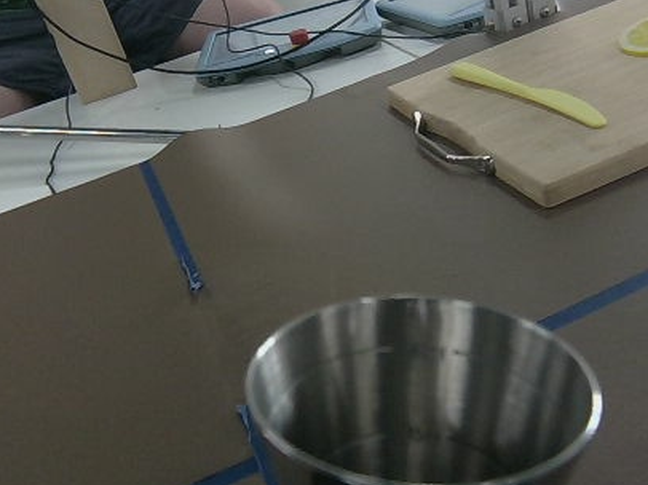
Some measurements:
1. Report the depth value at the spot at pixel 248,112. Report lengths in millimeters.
roughly 1004 mm
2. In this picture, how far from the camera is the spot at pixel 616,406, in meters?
roughly 0.314 m
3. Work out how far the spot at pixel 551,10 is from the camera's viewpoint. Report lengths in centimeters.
roughly 71.5 cm
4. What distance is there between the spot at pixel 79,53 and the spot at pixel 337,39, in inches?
roughly 16.5 in
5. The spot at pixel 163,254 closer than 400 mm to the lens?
no
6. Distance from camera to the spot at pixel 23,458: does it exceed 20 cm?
yes
